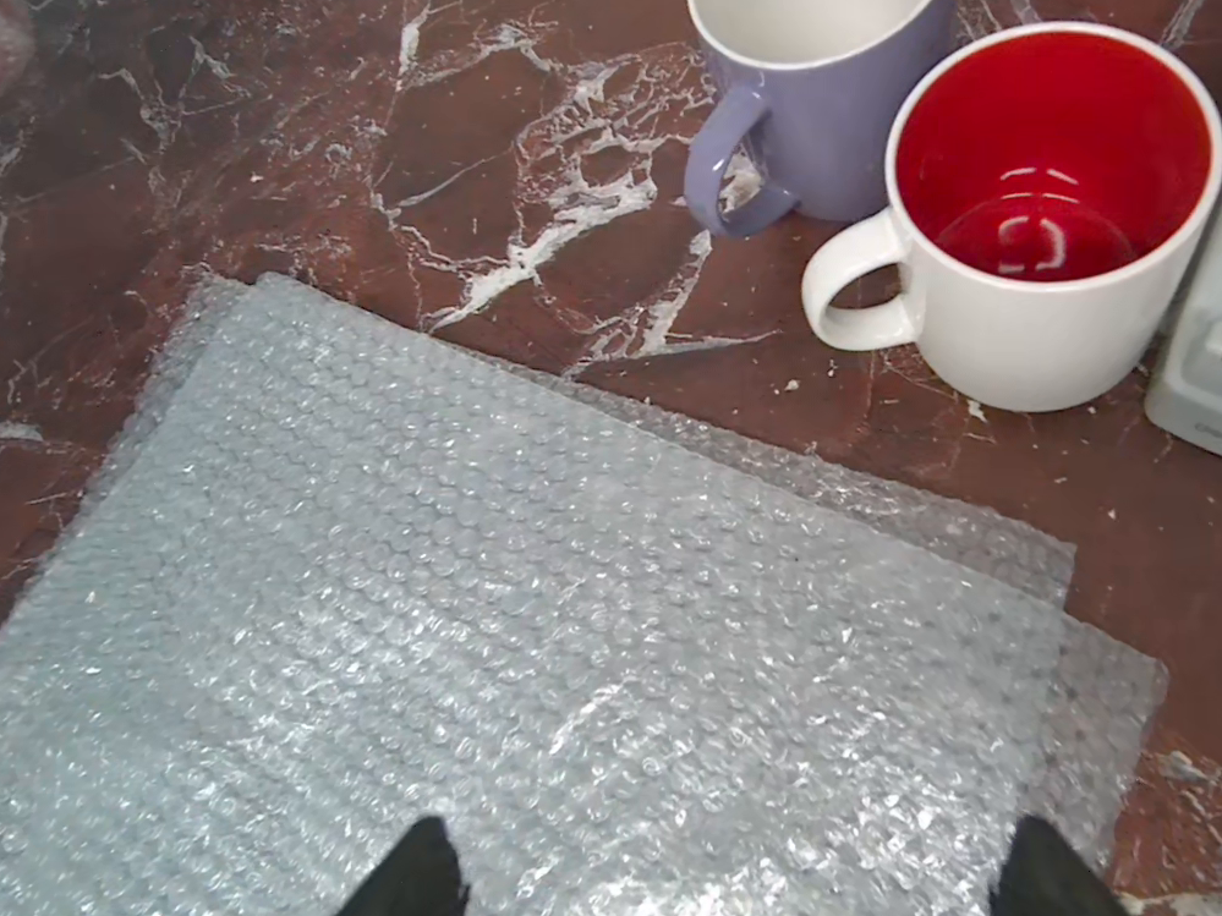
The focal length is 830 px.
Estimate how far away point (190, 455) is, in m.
0.366
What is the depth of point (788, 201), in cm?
30.8
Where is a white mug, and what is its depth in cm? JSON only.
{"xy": [1056, 137], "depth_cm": 26.1}
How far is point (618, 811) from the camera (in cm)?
26.1
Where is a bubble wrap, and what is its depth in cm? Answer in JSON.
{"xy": [395, 591], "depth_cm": 31.2}
